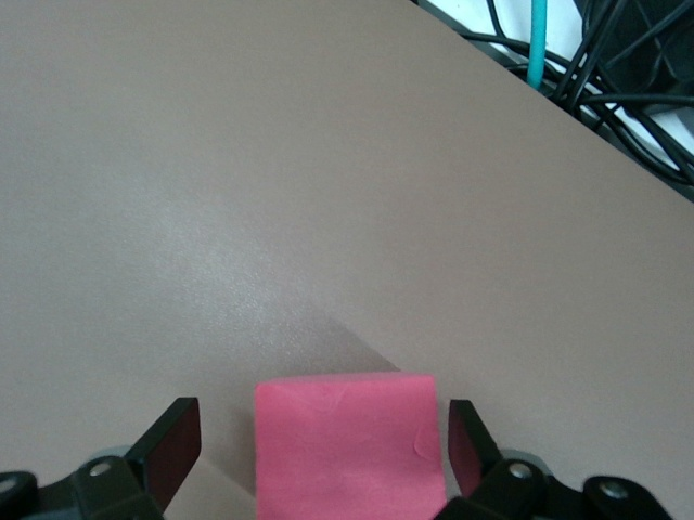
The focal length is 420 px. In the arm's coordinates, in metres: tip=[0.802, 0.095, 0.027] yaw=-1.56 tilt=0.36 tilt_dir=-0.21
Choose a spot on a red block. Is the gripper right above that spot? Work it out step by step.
Red block: at (347, 444)
Where the gripper would land: (324, 423)
Error right in the image ≈ 0.007 m
Error up in the image ≈ -0.004 m
Image right, in the arm's axes = (cos(yaw), sin(yaw)) = (cos(-1.56), sin(-1.56)) = (0.011, -1.000)
Image up, in the arm's axes = (-sin(yaw), cos(yaw)) = (1.000, 0.011)
Move = error right × image right + error up × image up = 0.007 × (0.011, -1.000) + (-0.004) × (1.000, 0.011) = (-0.004, -0.007) m
New position = tip + move = (0.802, 0.095) + (-0.004, -0.007) = (0.798, 0.088) m
Length of the move = √((-0.004)² + (-0.007)²) = 0.008 m
Lined up (within 0.02 m)? 0.008 < 0.02, so yes
